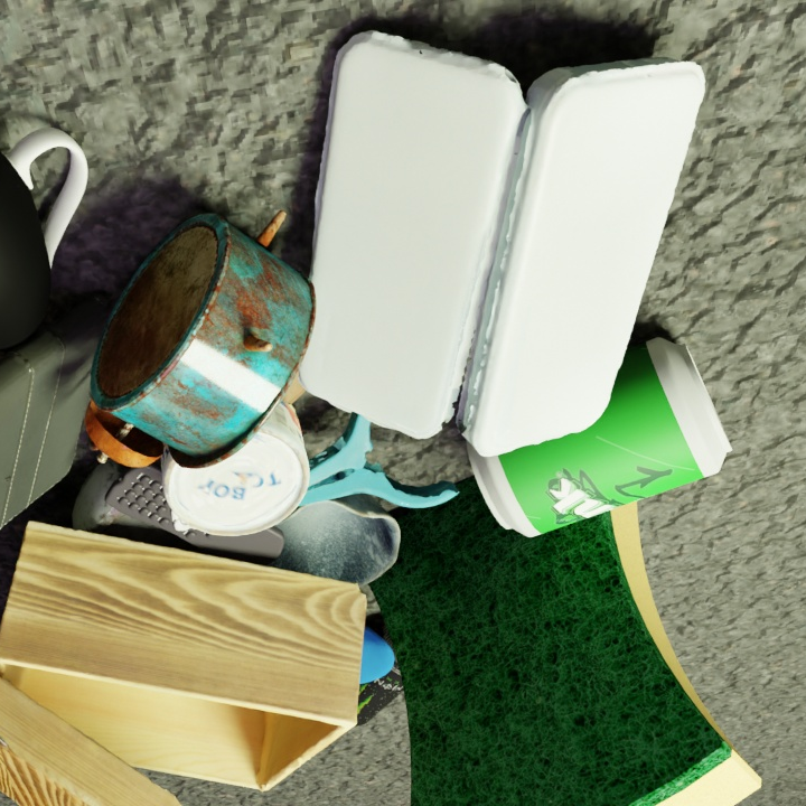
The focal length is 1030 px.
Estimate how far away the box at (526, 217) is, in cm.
50.5
